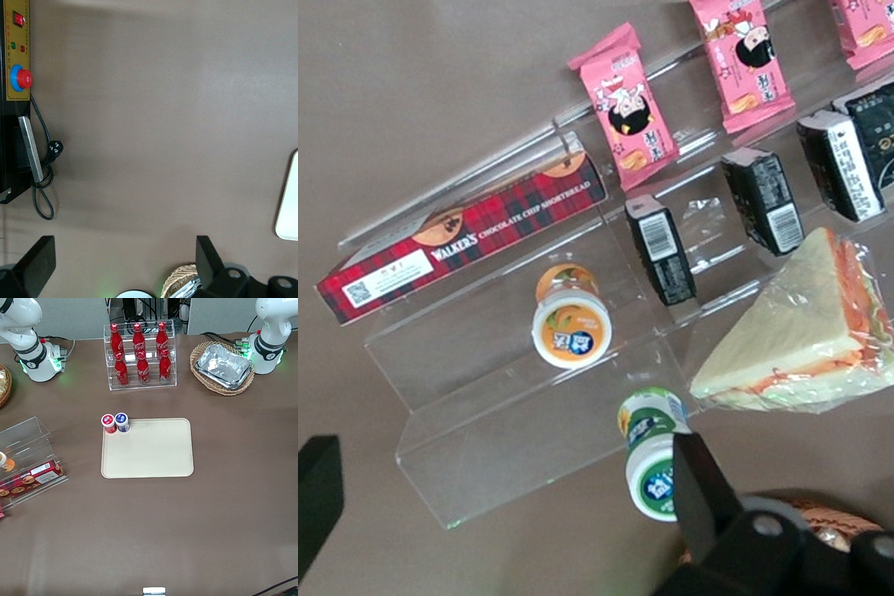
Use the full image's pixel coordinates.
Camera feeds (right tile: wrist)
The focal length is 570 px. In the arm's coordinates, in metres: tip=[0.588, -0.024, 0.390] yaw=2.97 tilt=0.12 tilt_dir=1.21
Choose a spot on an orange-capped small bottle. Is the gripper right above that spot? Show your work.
Orange-capped small bottle: pixel (570, 321)
Spot straight below the gripper: (543, 223)
Gap right in the image ≈ 0.019 m
Gap up in the image ≈ -0.057 m
Image right, in the arm's axes = (cos(yaw), sin(yaw)) = (cos(2.97), sin(2.97)) = (-0.985, 0.171)
Image up, in the arm's axes = (-sin(yaw), cos(yaw)) = (-0.171, -0.985)
Move = gap right × image right + gap up × image up = 0.019 × (-0.985, 0.171) + (-0.057) × (-0.171, -0.985) = (-0.009, 0.059) m
New position = tip + move = (0.588, -0.024) + (-0.009, 0.059) = (0.579, 0.035) m
Distance to move = √((-0.009)² + 0.059²) = 0.060 m
Lined up (within 0.02 m)? 0.060 ≥ 0.02, so no
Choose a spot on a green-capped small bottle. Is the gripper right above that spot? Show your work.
Green-capped small bottle: pixel (654, 472)
Spot straight below the gripper: (543, 223)
Gap right in the image ≈ 0.069 m
Gap up in the image ≈ -0.135 m
Image right, in the arm's axes = (cos(yaw), sin(yaw)) = (cos(2.97), sin(2.97)) = (-0.985, 0.171)
Image up, in the arm's axes = (-sin(yaw), cos(yaw)) = (-0.171, -0.985)
Move = gap right × image right + gap up × image up = 0.069 × (-0.985, 0.171) + (-0.135) × (-0.171, -0.985) = (-0.045, 0.145) m
New position = tip + move = (0.588, -0.024) + (-0.045, 0.145) = (0.543, 0.121) m
Distance to move = √((-0.045)² + 0.145²) = 0.152 m
Lined up (within 0.02 m)? 0.152 ≥ 0.02, so no
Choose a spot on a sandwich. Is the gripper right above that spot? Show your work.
Sandwich: pixel (804, 334)
Spot straight below the gripper: (543, 223)
Gap right in the image ≈ 0.155 m
Gap up in the image ≈ -0.046 m
Image right, in the arm's axes = (cos(yaw), sin(yaw)) = (cos(2.97), sin(2.97)) = (-0.985, 0.171)
Image up, in the arm's axes = (-sin(yaw), cos(yaw)) = (-0.171, -0.985)
Move = gap right × image right + gap up × image up = 0.155 × (-0.985, 0.171) + (-0.046) × (-0.171, -0.985) = (-0.145, 0.072) m
New position = tip + move = (0.588, -0.024) + (-0.145, 0.072) = (0.443, 0.048) m
Distance to move = √((-0.145)² + 0.072²) = 0.162 m
Lined up (within 0.02 m)? 0.162 ≥ 0.02, so no
